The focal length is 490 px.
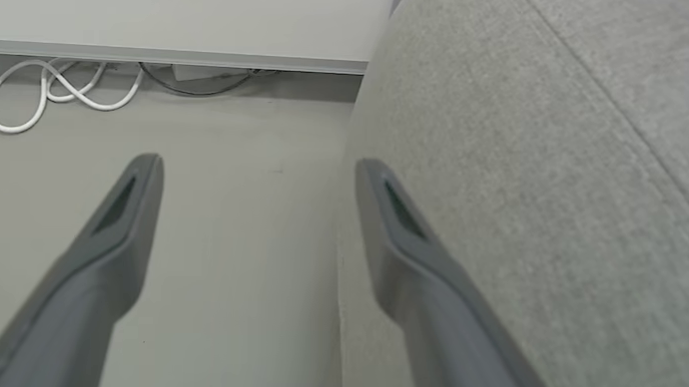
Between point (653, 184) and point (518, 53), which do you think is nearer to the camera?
point (653, 184)

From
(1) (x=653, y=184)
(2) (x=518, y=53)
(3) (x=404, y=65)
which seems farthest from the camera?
(3) (x=404, y=65)

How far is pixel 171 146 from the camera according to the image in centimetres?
58.1

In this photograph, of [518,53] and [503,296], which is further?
[518,53]

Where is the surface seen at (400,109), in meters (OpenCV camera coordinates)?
(0.027, -0.042, 0.246)

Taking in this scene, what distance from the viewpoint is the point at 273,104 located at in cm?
67.1

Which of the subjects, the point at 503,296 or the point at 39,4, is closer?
the point at 503,296

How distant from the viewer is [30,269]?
0.43m

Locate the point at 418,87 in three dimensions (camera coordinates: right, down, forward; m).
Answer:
(0.034, -0.050, 0.233)

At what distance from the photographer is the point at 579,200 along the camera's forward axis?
13.9 cm

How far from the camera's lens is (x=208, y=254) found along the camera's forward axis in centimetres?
48.4

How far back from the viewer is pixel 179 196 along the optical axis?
527 millimetres

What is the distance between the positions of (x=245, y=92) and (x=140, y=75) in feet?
0.49

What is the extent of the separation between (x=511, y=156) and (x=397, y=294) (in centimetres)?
9.4

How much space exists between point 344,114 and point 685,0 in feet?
1.71

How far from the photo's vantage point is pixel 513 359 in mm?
71

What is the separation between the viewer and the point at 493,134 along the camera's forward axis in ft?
0.57

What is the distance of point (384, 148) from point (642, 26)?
0.395 ft

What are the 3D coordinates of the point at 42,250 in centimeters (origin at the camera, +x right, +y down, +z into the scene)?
(-29.6, 5.9, 44.7)

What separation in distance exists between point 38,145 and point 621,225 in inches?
23.59

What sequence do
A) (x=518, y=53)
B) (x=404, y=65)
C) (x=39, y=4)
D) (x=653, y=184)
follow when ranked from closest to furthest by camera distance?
(x=653, y=184) < (x=518, y=53) < (x=404, y=65) < (x=39, y=4)

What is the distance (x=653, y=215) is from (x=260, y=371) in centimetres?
35.8

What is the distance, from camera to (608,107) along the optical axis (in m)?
0.15
